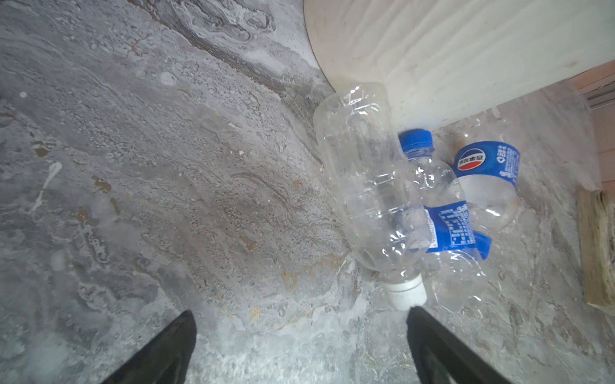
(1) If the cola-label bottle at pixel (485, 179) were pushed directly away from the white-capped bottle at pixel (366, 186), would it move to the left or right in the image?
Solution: Right
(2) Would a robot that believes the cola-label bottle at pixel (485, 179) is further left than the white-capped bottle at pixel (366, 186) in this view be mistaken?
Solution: Yes
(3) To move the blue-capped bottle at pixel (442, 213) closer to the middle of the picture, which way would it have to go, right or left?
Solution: Left
